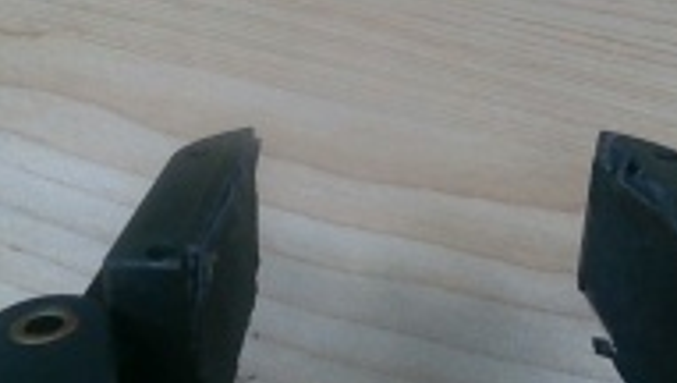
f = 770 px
1. Report the depth value at the spot at (607, 250). Use a full sentence.
The spot at (607, 250) appears at a camera distance of 0.092 metres.
2. The spot at (480, 69) nearer to the lens than the spot at (664, 221)? (yes/no)
no
3. Would the spot at (639, 200) be more than 0.06 metres from the camera in this shot? (yes/no)
yes
4. please estimate depth for the spot at (175, 331)
Use a full sentence.
The range from the camera to the spot at (175, 331) is 0.073 metres.
5. Please verify whether the lens is less than 0.1 metres from the spot at (23, 335). (yes/no)
yes
